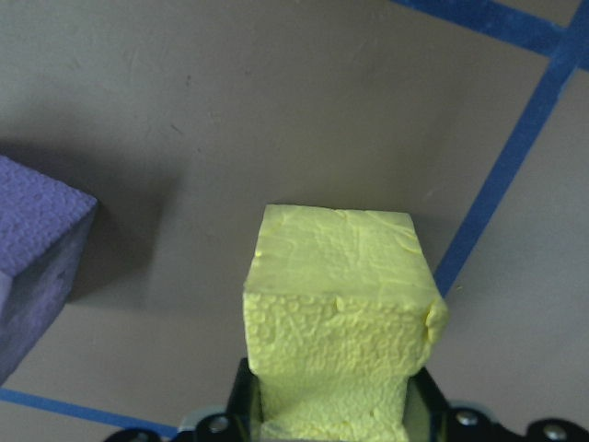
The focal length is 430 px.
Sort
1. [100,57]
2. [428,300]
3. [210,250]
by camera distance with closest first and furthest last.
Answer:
[428,300], [100,57], [210,250]

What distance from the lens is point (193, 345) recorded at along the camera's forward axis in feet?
0.69

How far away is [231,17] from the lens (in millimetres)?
144

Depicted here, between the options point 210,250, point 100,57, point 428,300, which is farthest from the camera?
point 210,250

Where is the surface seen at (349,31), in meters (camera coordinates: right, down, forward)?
(0.017, -0.064, 0.145)

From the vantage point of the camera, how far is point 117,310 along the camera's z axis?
0.20 meters

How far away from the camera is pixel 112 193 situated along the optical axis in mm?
175

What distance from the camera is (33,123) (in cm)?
16.2

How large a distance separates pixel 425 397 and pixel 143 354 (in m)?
0.15

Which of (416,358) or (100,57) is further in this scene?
(100,57)

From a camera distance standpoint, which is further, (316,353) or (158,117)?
(158,117)

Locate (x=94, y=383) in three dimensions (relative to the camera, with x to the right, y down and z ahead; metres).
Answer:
(-0.108, 0.087, 0.225)

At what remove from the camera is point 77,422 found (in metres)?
0.24

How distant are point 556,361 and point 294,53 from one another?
7.54 inches

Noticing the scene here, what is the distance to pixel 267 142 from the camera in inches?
6.43

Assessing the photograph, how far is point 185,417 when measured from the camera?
23.3 centimetres

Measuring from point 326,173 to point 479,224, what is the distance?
6.8 cm

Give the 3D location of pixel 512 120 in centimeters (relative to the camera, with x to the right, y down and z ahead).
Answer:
(7.9, -3.7, 15.7)

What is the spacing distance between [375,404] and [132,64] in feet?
0.47

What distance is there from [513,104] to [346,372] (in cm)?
11.2

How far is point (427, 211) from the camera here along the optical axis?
17.5 cm

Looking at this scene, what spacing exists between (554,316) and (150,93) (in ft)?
0.66

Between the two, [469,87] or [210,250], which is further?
[210,250]
